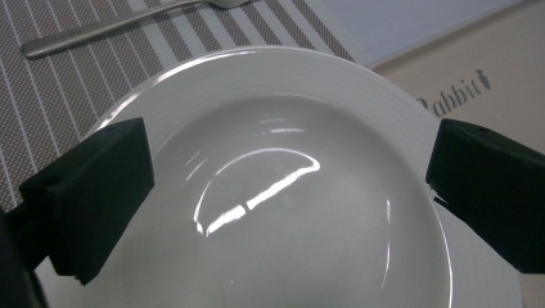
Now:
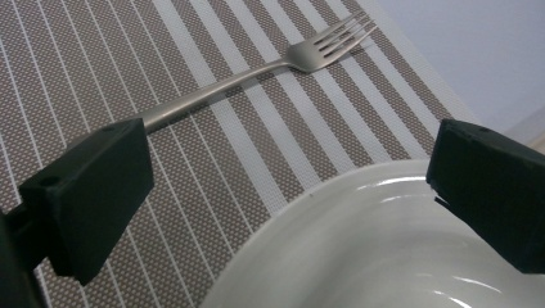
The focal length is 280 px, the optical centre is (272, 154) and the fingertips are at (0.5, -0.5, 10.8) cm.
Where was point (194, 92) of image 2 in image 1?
[130, 14]
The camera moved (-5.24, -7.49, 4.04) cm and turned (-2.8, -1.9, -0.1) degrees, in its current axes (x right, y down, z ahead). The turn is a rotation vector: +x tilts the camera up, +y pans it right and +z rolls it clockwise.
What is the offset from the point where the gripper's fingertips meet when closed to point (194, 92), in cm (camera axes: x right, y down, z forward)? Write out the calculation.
Match in image 1: (130, 14)
Lens distortion: small
Without the rotation = (130, 14) rotated by (2.8, 1.9, 0.1) degrees = (138, -1)
Shift in y = -1 − 92 = -93 px
Pixels from centre = -1 − 154 = -155 px
Depth = (focal length × move down − pixels from centre × move ahead) ÷ shift = (280 × (-7.49) − (-155) × 4.04) ÷ (-93) = (-2097.2 − (-626.2)) ÷ (-93) = -1471 ÷ (-93) = 15.8 cm
Right of the camera = (x − centre x) × depth ÷ focal length = (194 − 272) × 15.8 ÷ 280 = -4.4 cm
Down from the camera = (y − centre y) × depth ÷ focal length = (92 − 154) × 15.8 ÷ 280 = -3.5 cm
From the fingertips = (right, down, depth) − fingertips = (-4.4, -3.5, 15.8) − (0.5, -0.5, 10.8) = (-4.9, -3.0, 5.0) cm
Would the fingertips close on that exact spot? no
